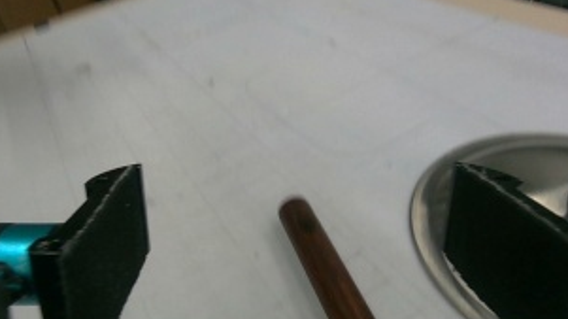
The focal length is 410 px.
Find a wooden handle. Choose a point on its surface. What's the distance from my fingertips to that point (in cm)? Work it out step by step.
Where the fingertips would meet: at (284, 197), depth ≈ 11.2 cm
Wooden handle: at (342, 302), depth ≈ 16.9 cm
Ahead = object depth - fingertip depth = 16.9 - 11.2 = 5.7 cm
Right of the fingertips ≈ 2.8 cm
Down from the fingertips ≈ 4.7 cm
Total distance = sqrt(ahead^2 + right^2 + down^2) = sqrt(5.7^2 + 2.8^2 + 4.7^2) = 7.9 cm
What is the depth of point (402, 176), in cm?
23.7
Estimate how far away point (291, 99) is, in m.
0.319
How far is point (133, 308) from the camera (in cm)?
20.0
